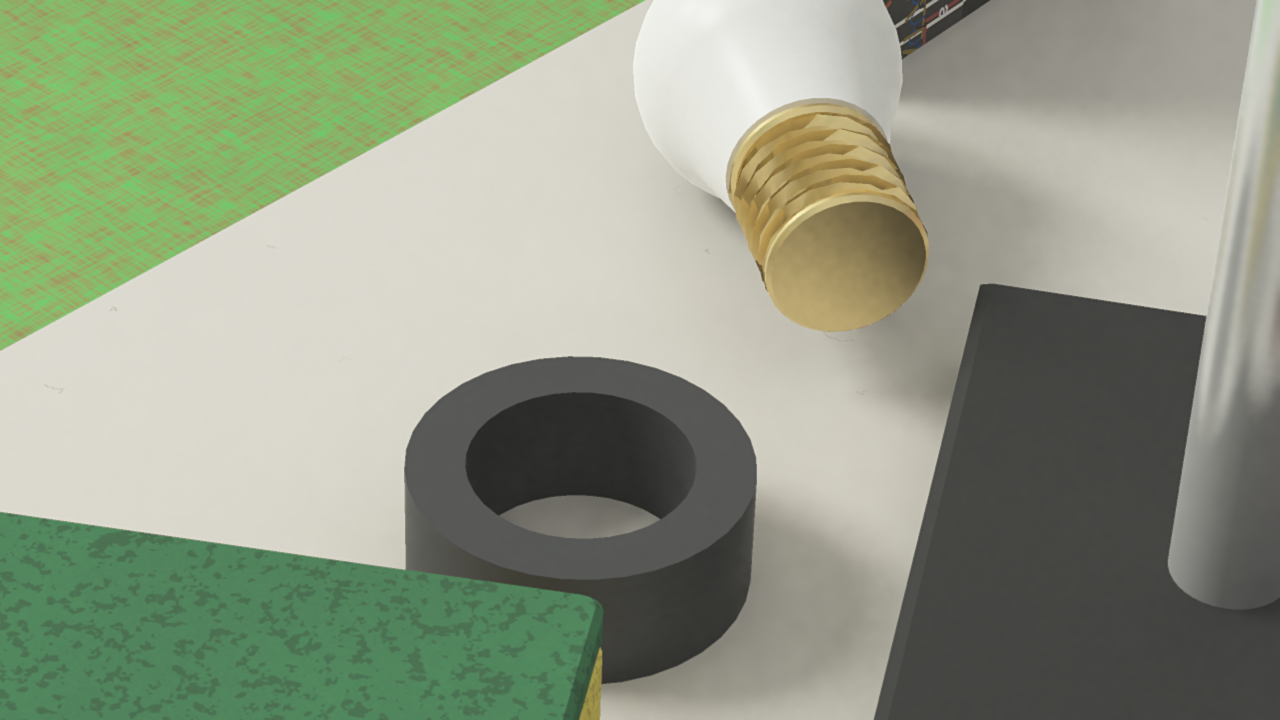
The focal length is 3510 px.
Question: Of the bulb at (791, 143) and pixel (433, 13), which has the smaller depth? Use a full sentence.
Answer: Depth-wise, of the bulb at (791, 143) and pixel (433, 13), the nearer is the bulb at (791, 143).

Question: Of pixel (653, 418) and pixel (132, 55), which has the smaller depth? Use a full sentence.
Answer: Depth-wise, of pixel (653, 418) and pixel (132, 55), the nearer is pixel (653, 418).

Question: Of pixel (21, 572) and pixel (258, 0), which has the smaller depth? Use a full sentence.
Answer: Depth-wise, of pixel (21, 572) and pixel (258, 0), the nearer is pixel (21, 572).

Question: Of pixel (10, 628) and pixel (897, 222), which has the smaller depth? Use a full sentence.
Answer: Depth-wise, of pixel (10, 628) and pixel (897, 222), the nearer is pixel (10, 628).

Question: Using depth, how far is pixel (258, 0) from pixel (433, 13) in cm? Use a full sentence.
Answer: Taking depth into account, pixel (258, 0) and pixel (433, 13) are 9.8 centimetres apart.

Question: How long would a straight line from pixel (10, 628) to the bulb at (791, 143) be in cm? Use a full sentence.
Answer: The vector from pixel (10, 628) to the bulb at (791, 143) has a length of 15.4 centimetres.

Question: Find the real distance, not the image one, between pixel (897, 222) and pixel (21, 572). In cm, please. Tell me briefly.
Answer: Straight-line distance, pixel (897, 222) to pixel (21, 572): 14.7 centimetres.

